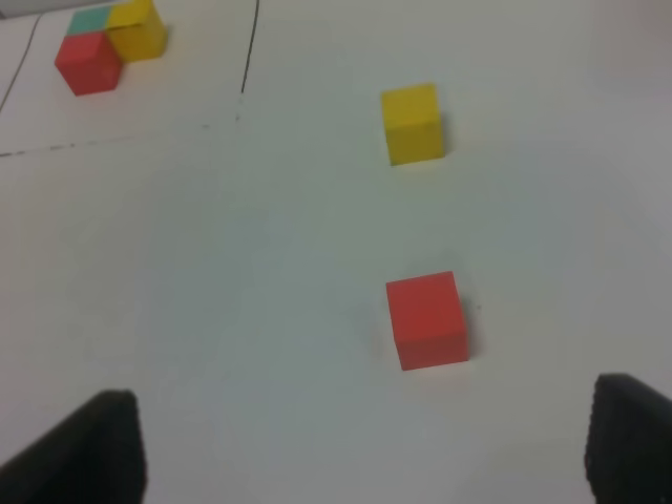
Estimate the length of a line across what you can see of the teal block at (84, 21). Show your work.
Physical size ≈ 3.6 cm
Edge pixels: (71, 23), (107, 18)
Size in pixels = √((107 - 71)² + (23 - 18)²) = 36 px
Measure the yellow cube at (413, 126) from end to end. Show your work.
Physical size ≈ 5.3 cm
Edge pixels: (407, 89), (419, 160)
Size in pixels = √((419 - 407)² + (160 - 89)²) = 72 px
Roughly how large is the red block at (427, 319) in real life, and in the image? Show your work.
Physical size ≈ 5.2 cm
Edge pixels: (419, 277), (436, 364)
Size in pixels = √((436 - 419)² + (364 - 277)²) = 89 px
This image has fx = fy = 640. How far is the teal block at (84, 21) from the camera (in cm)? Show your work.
Depth = focal length · physical size / size in pixels = 640 · 3.6 / 36 = 64.0 cm
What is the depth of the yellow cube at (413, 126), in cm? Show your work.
Depth = focal length · physical size / size in pixels = 640 · 5.3 / 72 = 47.1 cm
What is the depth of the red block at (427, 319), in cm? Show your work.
Depth = focal length · physical size / size in pixels = 640 · 5.2 / 89 = 37.4 cm
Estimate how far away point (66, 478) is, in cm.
9.1
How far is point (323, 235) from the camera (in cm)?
45.9
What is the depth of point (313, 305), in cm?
42.4
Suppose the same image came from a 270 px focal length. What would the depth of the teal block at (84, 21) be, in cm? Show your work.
Depth = focal length · physical size / size in pixels = 270 · 3.6 / 36 = 27.0 cm
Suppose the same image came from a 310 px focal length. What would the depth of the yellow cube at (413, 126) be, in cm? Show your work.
Depth = focal length · physical size / size in pixels = 310 · 5.3 / 72 = 22.8 cm
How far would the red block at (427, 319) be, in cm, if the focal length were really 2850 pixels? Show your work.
Depth = focal length · physical size / size in pixels = 2850 · 5.2 / 89 = 166.5 cm
